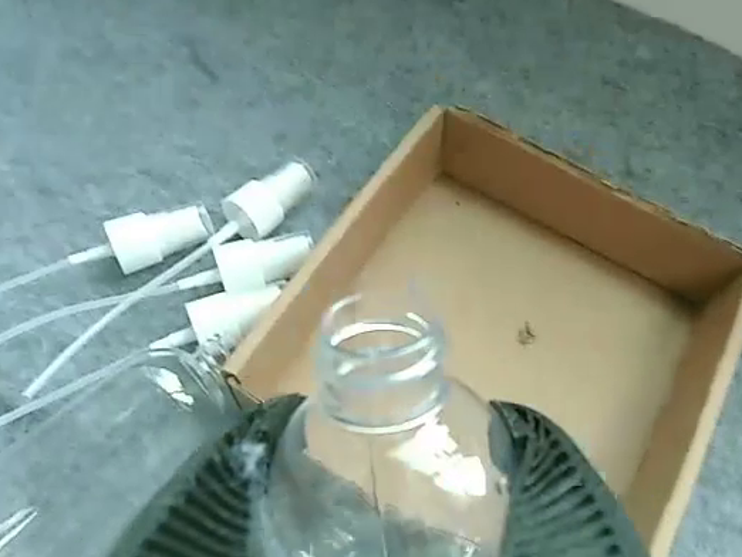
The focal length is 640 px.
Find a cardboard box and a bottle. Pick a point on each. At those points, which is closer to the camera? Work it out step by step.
Cardboard box: at (636, 303), depth ≈ 29.4 cm
Bottle: at (370, 517), depth ≈ 10.1 cm
Comparison: 10.1 < 29.4
Closer to the camera: bottle
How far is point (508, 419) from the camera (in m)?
0.112
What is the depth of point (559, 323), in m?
0.286
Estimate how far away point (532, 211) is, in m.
0.308
